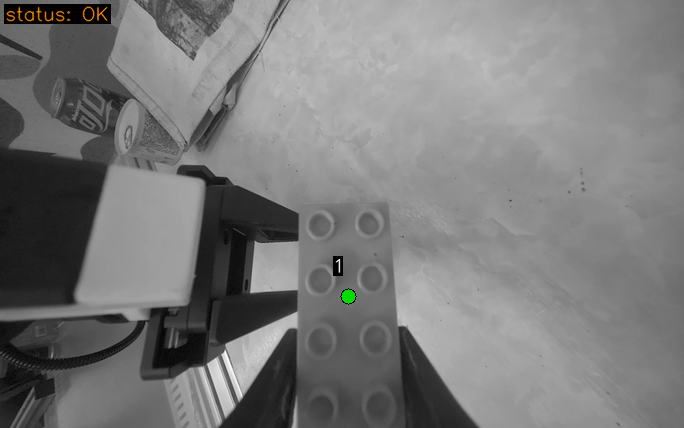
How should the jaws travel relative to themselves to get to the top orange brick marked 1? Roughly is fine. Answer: 0 cm right, 3 cm up and 0 cm back to get there.
